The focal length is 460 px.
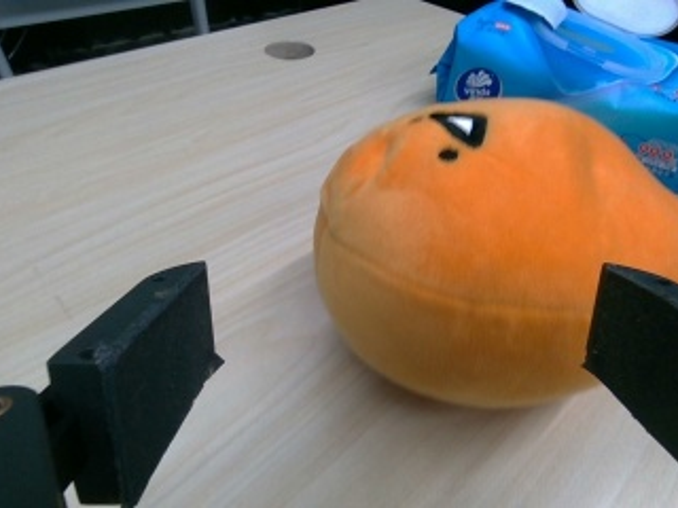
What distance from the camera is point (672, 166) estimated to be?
0.29 metres

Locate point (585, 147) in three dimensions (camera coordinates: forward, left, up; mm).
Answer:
(144, -80, 35)

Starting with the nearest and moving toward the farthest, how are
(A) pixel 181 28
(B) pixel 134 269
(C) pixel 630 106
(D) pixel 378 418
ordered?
(D) pixel 378 418 → (B) pixel 134 269 → (C) pixel 630 106 → (A) pixel 181 28

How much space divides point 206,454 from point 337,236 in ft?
0.33

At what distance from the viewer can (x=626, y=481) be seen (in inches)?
6.66

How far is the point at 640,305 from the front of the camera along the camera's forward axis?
0.258 ft

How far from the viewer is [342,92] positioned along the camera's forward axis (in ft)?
1.29

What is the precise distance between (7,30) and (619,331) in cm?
230.0

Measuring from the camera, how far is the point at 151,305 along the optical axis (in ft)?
0.24

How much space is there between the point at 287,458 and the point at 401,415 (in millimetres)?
48

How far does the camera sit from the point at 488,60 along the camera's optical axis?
1.067 ft

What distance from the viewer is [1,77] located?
169.6cm

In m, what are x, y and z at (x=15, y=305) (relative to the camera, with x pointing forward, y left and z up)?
(0.223, 0.153, -0.025)

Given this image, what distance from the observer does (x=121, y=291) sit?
23.2 centimetres

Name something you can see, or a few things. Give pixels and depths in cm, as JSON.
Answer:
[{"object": "plush", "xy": [505, 248], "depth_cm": 12.5}]

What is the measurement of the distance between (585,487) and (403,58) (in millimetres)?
405

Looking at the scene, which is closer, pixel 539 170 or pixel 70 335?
pixel 539 170

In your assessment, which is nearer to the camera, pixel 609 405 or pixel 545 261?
pixel 545 261
